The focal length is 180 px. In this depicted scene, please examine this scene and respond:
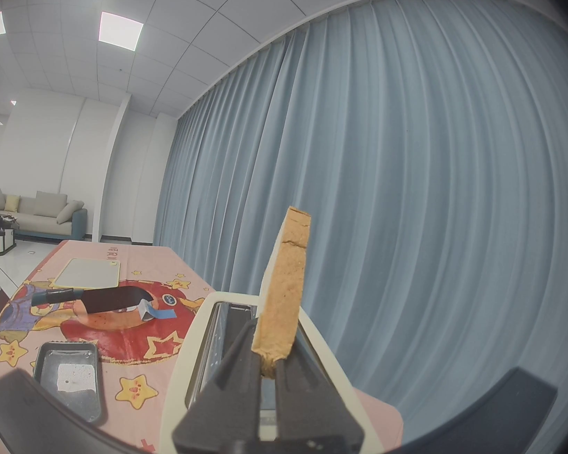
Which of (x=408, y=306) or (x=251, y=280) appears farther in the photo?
(x=251, y=280)

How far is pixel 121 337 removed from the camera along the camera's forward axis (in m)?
0.219

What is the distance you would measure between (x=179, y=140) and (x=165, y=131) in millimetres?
771

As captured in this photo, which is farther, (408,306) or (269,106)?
(269,106)

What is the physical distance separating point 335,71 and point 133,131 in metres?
3.983

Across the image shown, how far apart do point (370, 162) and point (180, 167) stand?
2.611 metres

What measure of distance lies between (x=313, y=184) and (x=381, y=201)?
1.144ft

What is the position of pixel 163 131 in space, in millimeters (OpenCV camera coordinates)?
(-2461, -2012, 2994)

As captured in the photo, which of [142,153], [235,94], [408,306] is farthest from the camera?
[142,153]

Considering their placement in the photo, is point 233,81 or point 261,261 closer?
point 261,261

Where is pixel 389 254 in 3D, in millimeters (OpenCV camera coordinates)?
(405, 103, 634)

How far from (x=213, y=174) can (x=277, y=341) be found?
1.744 metres

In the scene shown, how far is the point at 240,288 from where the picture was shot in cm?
115.9

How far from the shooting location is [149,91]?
84.05 inches

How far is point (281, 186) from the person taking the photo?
1.050 meters

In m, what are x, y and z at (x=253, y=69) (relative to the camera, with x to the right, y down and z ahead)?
(-0.290, -1.638, 1.492)

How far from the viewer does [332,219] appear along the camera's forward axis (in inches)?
31.33

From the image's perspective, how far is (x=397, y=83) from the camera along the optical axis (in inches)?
24.84

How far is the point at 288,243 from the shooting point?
89 mm

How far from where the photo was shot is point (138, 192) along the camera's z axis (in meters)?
2.873

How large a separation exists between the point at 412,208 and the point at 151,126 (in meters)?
4.552

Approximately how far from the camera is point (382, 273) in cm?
64.2

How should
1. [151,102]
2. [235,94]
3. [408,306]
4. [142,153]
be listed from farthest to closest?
[142,153] → [151,102] → [235,94] → [408,306]
